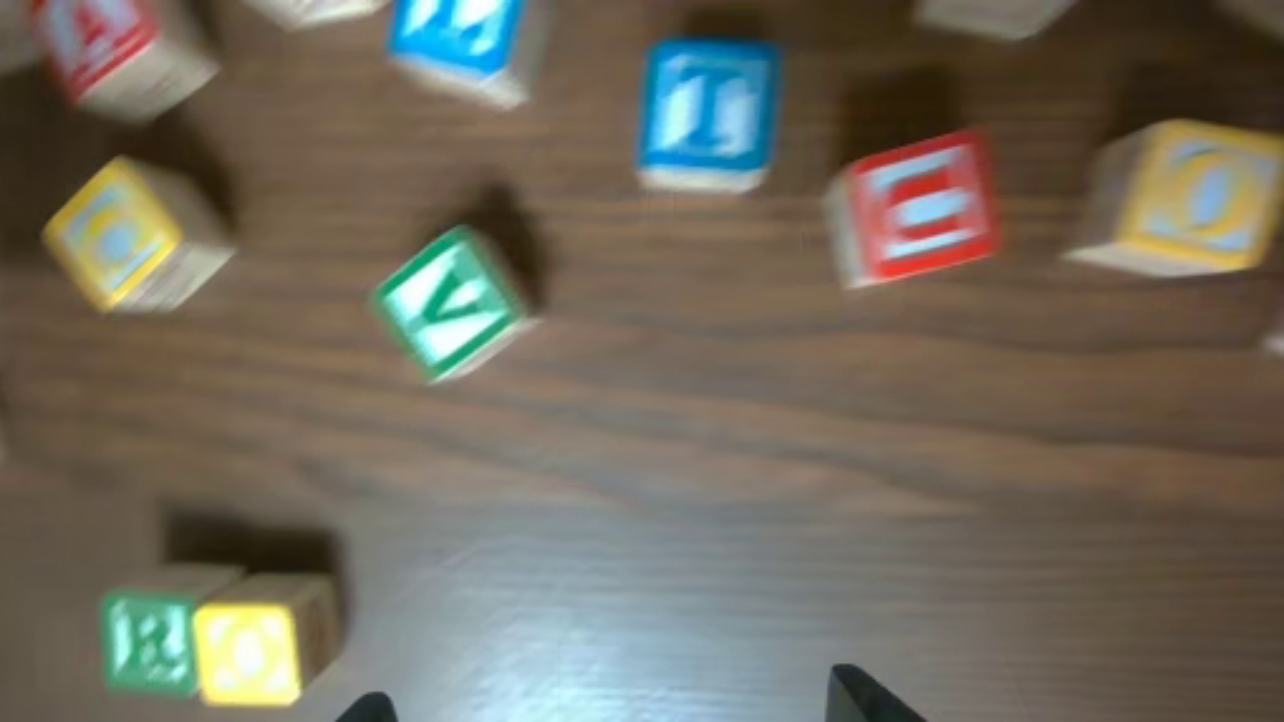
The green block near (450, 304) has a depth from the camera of 216 mm.
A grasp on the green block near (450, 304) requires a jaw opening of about 32 mm.
